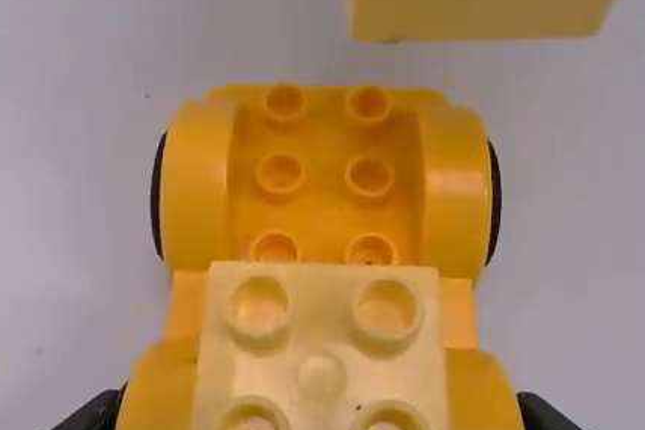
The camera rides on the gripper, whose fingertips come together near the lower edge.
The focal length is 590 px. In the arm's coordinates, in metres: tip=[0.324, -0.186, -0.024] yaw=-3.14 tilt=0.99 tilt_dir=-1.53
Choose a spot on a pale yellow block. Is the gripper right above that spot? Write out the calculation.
Pale yellow block: at (321, 364)
Where the gripper would land: (314, 426)
Offset right in the picture ≈ 0.002 m
Offset up in the picture ≈ 0.003 m
Picture right, in the arm's axes = (cos(yaw), sin(yaw)) = (cos(-3.14), sin(-3.14)) = (-1.000, -0.002)
Picture up, in the arm's axes = (-sin(yaw), cos(yaw)) = (0.002, -1.000)
Move = offset right * picture right + offset up * picture up = 0.002 * (-1.000, -0.002) + 0.003 * (0.002, -1.000) = (-0.002, -0.003) m
New position = tip + move = (0.324, -0.186) + (-0.002, -0.003) = (0.322, -0.189) m
Length of the move = sqrt((-0.002)^2 + (-0.003)^2) = 0.004 m
Lined up (within 0.02 m)? 0.004 < 0.02, so yes
